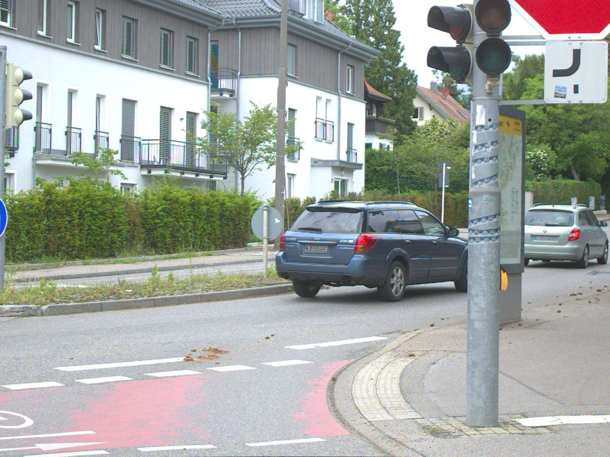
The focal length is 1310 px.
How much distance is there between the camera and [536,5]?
888cm

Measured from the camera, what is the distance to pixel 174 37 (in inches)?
2003

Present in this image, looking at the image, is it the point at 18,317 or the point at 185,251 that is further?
the point at 185,251

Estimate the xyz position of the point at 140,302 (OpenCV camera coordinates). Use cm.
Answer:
(-228, 102, 1806)

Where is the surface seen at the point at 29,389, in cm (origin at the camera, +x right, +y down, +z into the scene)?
(-224, 130, 1059)

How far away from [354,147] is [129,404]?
5724cm

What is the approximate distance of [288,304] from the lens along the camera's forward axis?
19351mm

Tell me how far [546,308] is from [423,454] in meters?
11.2

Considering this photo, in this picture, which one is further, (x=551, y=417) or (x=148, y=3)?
(x=148, y=3)

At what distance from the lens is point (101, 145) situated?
149 feet

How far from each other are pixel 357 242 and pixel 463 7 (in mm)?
9978

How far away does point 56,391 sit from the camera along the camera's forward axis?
34.8 ft

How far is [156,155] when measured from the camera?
49.1m

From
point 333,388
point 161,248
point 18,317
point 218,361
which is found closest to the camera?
point 333,388

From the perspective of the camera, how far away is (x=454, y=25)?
354 inches

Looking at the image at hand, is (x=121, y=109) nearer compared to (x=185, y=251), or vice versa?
(x=185, y=251)

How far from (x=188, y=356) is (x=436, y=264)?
8237 millimetres

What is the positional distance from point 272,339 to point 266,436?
225 inches

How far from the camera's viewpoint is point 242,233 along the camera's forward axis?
130ft

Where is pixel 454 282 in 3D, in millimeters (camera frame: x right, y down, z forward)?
(2445, 877, 21389)

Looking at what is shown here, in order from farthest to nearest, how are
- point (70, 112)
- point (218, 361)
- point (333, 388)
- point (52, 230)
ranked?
point (70, 112) → point (52, 230) → point (218, 361) → point (333, 388)

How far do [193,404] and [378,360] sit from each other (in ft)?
11.0

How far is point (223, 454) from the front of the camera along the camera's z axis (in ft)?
26.8
